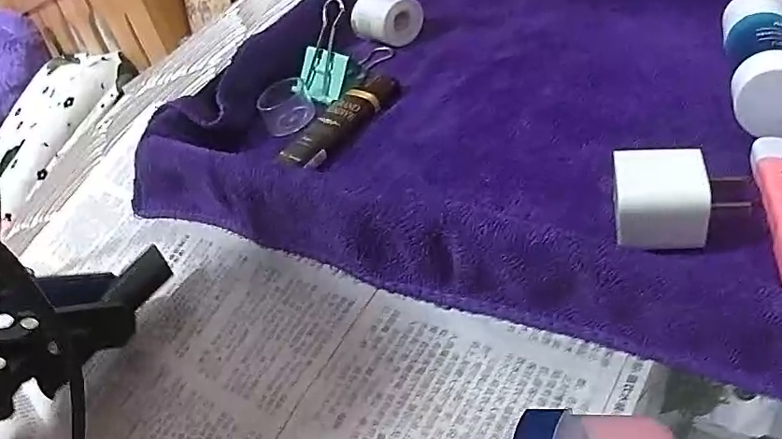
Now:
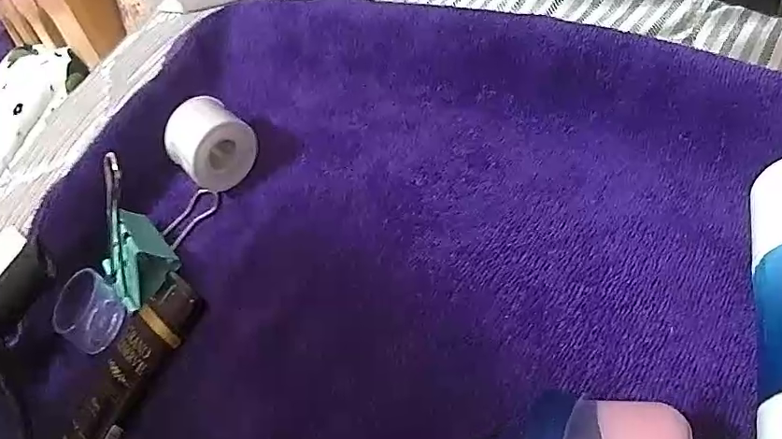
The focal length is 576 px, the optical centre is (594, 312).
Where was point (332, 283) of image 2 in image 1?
[496, 75]
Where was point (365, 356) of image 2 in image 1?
[526, 100]
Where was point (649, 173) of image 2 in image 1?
[686, 27]
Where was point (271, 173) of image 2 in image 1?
[434, 37]
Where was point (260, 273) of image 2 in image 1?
[439, 76]
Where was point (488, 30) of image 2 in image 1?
out of view
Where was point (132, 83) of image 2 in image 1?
[268, 15]
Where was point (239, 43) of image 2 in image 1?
out of view
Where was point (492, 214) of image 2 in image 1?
[596, 45]
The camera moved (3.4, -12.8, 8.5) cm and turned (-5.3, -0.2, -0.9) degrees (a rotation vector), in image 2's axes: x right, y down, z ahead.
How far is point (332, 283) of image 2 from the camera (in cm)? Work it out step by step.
Same point in image 1: (496, 75)
Lens distortion: too large to triangulate
Depth ≈ 15.8 cm
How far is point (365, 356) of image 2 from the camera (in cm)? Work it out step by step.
Same point in image 1: (526, 100)
Lens distortion: too large to triangulate
Depth ≈ 14.7 cm
